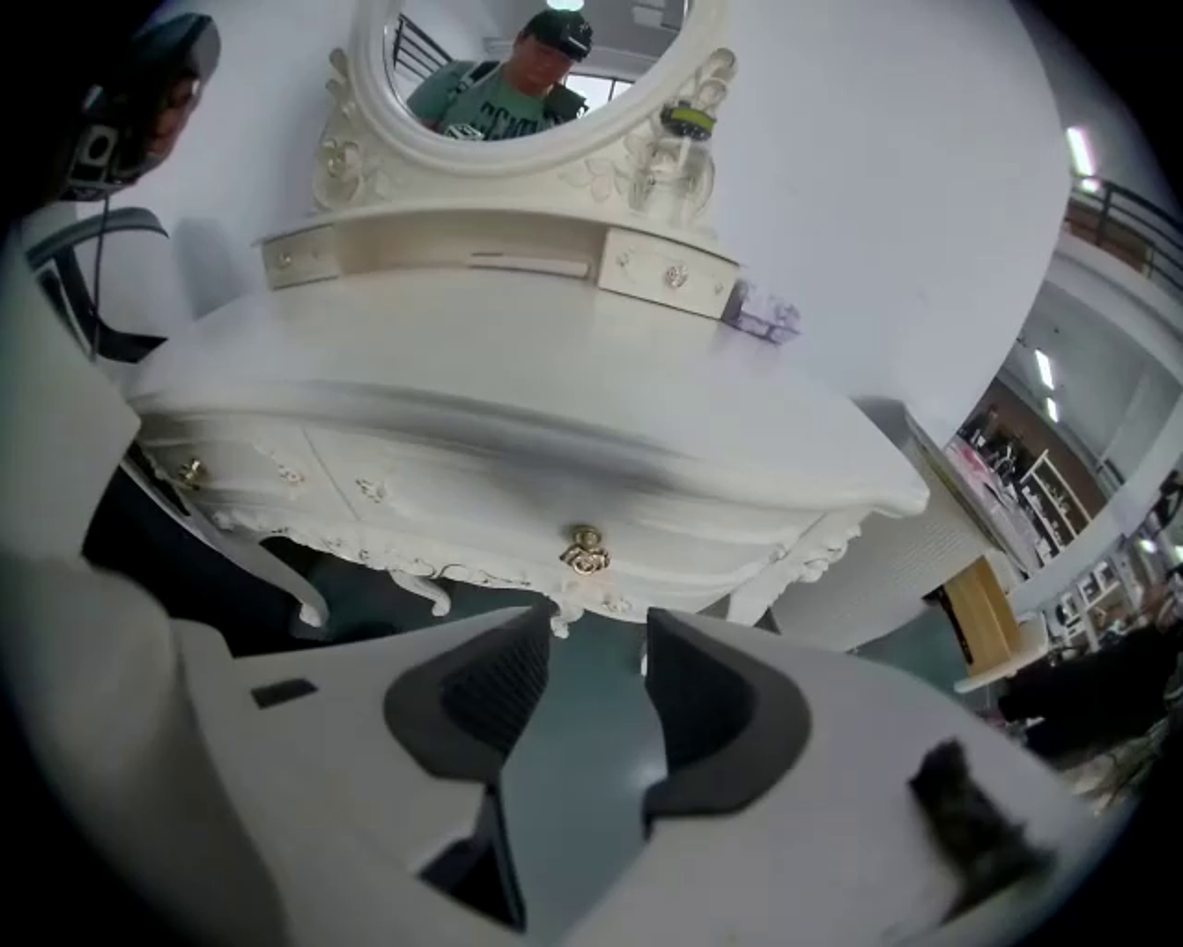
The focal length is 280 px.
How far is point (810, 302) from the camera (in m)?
0.409
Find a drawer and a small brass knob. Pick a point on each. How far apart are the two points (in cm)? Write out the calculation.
Drawer: at (647, 267), depth ≈ 29.1 cm
Small brass knob: at (585, 553), depth ≈ 16.8 cm
Gap in the image plane ≈ 30.8 cm
Depth gap = 29.1 − 16.8 = 12.3 cm
Total distance = √(gap in the image plane² + depth gap²) = √(30.8² + 12.3²) = 33.2 cm
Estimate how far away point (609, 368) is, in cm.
16.7
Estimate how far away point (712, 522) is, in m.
0.155
